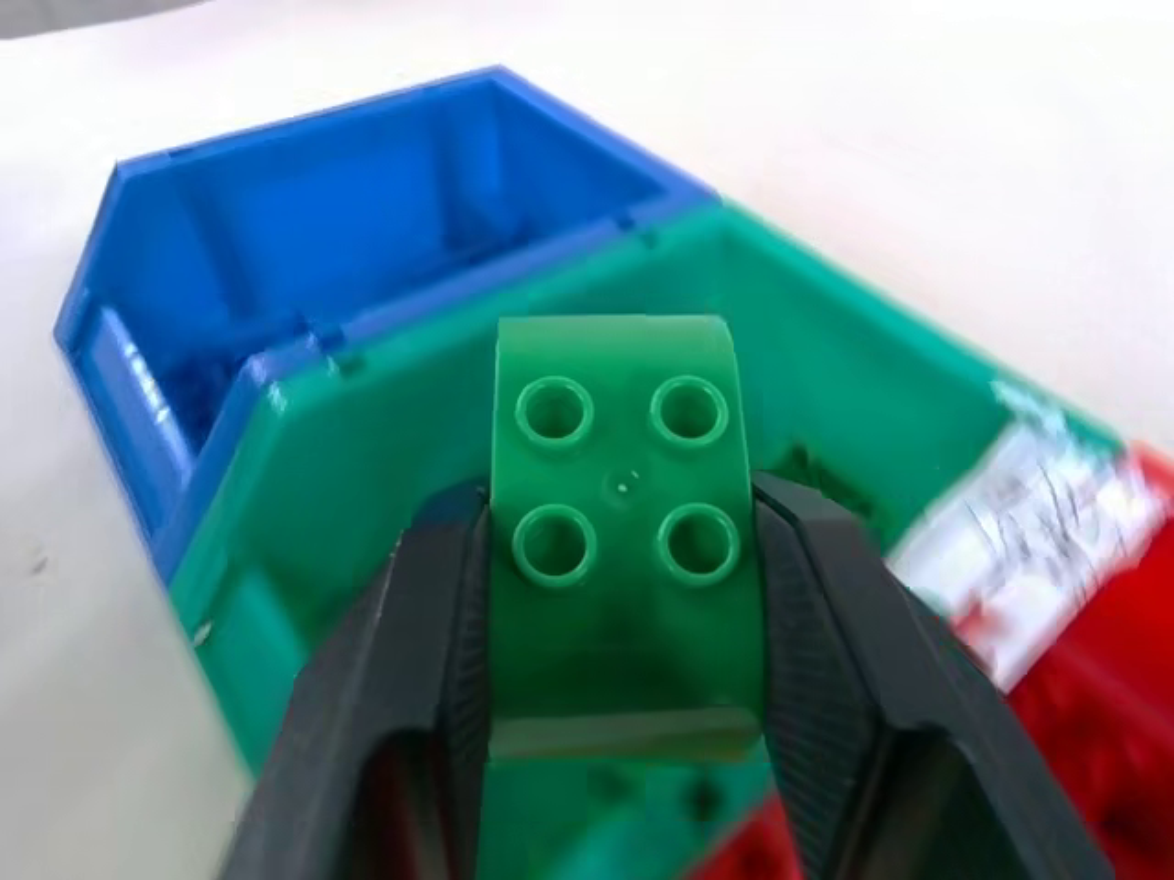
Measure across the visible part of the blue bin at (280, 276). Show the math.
Real span ≈ 18.3 cm
Opposite edges: (90, 409), (543, 93)
Span in pixels = √((543 − 90)² + (409 − 93)²) = 552 px
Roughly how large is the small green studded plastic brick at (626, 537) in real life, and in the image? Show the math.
Real span ≈ 5.2 cm
Opposite edges: (626, 316), (626, 752)
Span in pixels = 752 − 316 = 436 px
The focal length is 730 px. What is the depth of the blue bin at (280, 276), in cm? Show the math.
Depth = focal length × real span ÷ span in pixels = 730 × 18.3 ÷ 552 = 24.2 cm
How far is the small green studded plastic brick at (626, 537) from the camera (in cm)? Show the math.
Depth = focal length × real span ÷ span in pixels = 730 × 5.2 ÷ 436 = 8.7 cm
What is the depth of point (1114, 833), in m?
0.14
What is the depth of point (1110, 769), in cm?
14.5
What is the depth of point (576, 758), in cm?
8.1
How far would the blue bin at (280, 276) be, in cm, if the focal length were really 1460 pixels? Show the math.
Depth = focal length × real span ÷ span in pixels = 1460 × 18.3 ÷ 552 = 48.4 cm
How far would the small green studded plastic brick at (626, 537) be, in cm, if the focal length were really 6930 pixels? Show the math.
Depth = focal length × real span ÷ span in pixels = 6930 × 5.2 ÷ 436 = 82.7 cm
